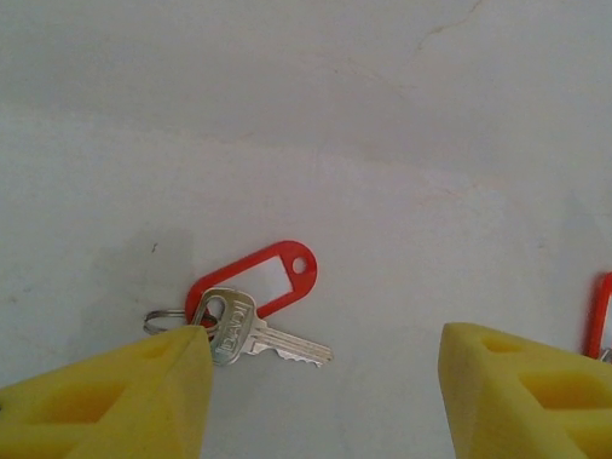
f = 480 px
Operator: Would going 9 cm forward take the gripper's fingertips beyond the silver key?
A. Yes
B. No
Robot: A.
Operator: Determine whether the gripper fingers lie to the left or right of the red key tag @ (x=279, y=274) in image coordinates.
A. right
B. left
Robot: A.
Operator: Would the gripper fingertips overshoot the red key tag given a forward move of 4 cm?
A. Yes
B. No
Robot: B.
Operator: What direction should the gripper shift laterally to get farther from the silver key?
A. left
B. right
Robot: B.
